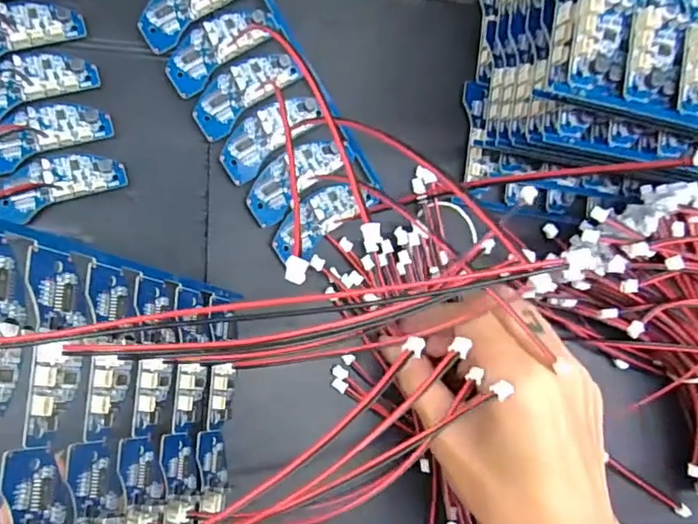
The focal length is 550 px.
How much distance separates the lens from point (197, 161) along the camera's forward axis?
28.2 centimetres

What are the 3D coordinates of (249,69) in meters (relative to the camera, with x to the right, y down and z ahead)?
(-0.054, -0.101, 0.290)

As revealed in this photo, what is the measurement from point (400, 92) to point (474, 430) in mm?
196

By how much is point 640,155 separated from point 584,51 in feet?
0.252

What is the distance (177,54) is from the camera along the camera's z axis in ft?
0.916

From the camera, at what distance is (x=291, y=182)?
0.959 feet

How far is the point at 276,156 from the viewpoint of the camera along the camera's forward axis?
29.2 cm

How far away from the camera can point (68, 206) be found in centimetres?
25.8

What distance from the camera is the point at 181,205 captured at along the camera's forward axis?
0.278 meters

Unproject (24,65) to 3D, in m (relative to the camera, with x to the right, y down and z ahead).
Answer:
(-0.160, -0.097, 0.252)

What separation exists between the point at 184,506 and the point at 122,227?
0.140m

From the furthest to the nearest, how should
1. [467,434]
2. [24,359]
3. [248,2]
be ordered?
1. [248,2]
2. [467,434]
3. [24,359]

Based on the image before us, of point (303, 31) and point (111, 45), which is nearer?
point (111, 45)

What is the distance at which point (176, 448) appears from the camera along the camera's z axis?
0.226 meters

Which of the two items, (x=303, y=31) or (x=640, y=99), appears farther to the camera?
(x=303, y=31)

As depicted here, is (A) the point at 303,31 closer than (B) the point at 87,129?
No

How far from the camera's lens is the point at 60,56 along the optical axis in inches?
10.32

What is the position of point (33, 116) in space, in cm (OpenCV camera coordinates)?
(-15.5, -7.2, 25.0)

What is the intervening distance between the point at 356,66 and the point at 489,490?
0.238 metres

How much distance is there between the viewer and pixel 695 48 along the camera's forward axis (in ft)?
0.886

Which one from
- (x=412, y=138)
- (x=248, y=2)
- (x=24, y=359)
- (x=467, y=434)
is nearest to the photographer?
(x=24, y=359)

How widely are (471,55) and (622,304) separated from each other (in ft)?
0.527

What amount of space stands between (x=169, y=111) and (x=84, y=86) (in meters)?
0.044
